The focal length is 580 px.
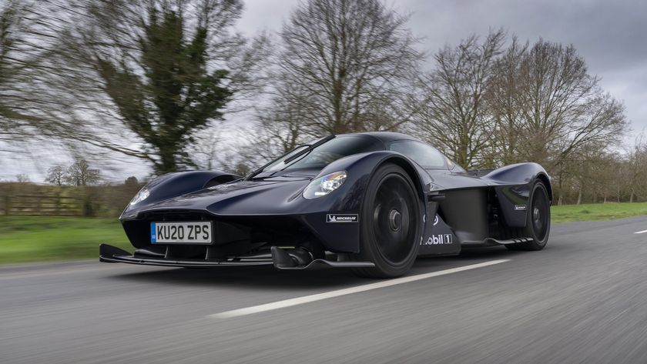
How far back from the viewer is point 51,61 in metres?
8.02

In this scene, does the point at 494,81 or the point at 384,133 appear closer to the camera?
the point at 384,133

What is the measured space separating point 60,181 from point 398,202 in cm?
672

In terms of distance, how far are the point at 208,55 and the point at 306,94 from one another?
3056 millimetres

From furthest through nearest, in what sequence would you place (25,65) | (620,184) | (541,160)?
1. (620,184)
2. (541,160)
3. (25,65)

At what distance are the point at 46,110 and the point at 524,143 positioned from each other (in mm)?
19364

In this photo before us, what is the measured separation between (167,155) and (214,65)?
97.4 inches

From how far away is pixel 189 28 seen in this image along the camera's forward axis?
41.0 feet

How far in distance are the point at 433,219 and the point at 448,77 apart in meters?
20.6

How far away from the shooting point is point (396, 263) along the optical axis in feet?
13.0

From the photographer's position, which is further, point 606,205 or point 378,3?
point 606,205

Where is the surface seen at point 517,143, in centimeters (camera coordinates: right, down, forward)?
(775, -153, 2298)

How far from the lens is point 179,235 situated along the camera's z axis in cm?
370

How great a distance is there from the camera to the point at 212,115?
524 inches

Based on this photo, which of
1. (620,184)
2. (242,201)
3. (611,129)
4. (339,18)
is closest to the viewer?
(242,201)

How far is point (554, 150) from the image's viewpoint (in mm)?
25422

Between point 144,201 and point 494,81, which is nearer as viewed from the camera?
point 144,201

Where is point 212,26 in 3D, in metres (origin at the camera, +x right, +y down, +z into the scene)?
(-2.62, -3.66, 13.58)

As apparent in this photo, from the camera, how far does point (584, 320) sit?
2705 millimetres

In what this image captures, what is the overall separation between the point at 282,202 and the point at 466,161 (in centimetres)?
1964

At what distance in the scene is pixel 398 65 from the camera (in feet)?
51.6

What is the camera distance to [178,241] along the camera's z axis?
3705 mm

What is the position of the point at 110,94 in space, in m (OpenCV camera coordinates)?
(-3.28, -1.35, 8.89)
